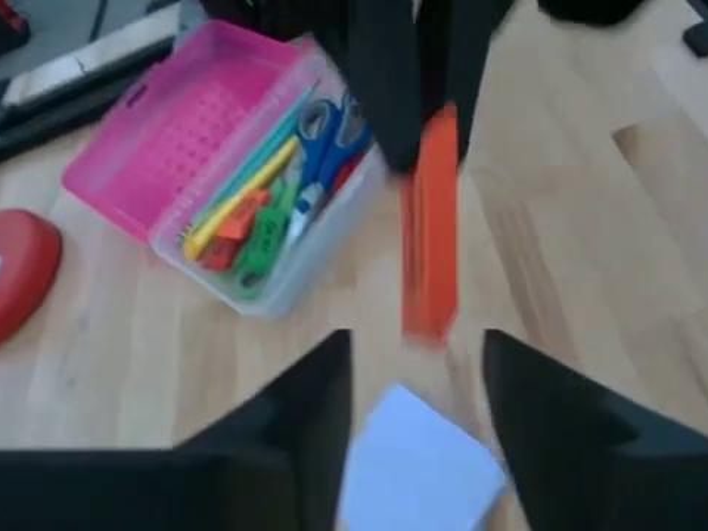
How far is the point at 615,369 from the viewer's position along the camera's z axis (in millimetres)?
238

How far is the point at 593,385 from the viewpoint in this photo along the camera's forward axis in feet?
0.24

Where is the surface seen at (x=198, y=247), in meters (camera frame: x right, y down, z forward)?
(-0.115, -0.014, 0.361)

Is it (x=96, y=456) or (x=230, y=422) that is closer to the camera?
(x=96, y=456)

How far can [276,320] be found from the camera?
12.95 inches

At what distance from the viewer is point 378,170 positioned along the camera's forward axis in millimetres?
335

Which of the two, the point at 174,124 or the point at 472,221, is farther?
the point at 174,124

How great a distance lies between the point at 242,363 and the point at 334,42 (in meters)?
0.25

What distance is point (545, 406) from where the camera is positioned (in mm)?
74

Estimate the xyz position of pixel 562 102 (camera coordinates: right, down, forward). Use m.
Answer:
(0.148, -0.116, 0.332)

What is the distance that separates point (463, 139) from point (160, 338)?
319mm

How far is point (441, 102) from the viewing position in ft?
0.34

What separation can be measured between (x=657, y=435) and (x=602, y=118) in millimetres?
310

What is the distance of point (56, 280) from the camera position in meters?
0.44

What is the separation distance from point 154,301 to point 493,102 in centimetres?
30.4

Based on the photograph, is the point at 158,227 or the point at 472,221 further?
the point at 158,227

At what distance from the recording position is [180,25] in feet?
1.80

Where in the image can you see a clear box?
(282, 280)

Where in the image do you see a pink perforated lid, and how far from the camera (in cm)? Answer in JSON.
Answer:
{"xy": [174, 126], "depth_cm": 46.2}
